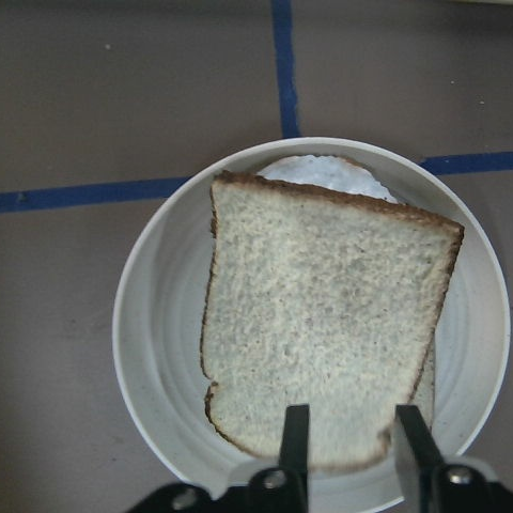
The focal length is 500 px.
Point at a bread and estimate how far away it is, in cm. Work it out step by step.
Position in the image: (328, 285)
Opposite edges: (206, 303), (427, 350)
Apparent size = sqrt((427 - 206)^2 + (350 - 303)^2) = 226 px
True size: about 10.2 cm
Depth = focal length * true size / apparent size = 500 * 10.2 / 226 = 22.6 cm
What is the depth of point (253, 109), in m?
0.26
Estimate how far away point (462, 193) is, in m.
0.27
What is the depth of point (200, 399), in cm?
26.7
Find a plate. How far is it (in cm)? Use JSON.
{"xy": [161, 288], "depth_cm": 25.0}
